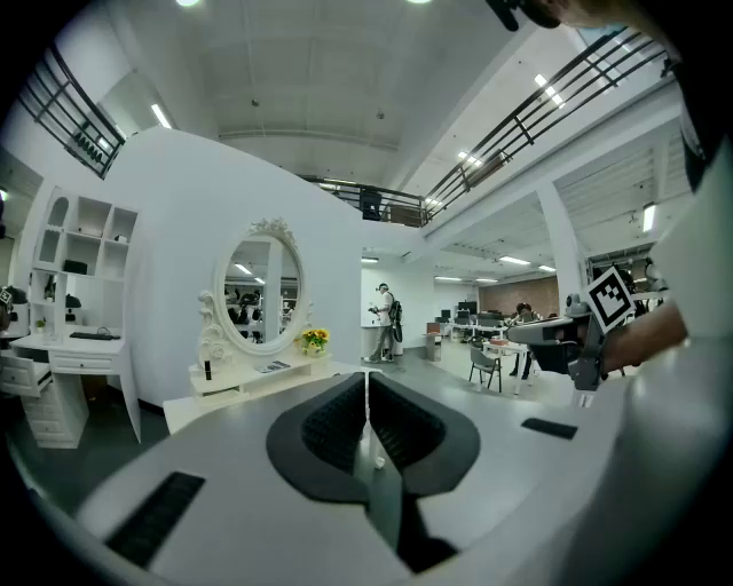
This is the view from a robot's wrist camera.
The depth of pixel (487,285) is 17.2 ft.
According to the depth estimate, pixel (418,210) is 12.4 ft from the camera.
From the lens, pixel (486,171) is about 7.8 ft away.
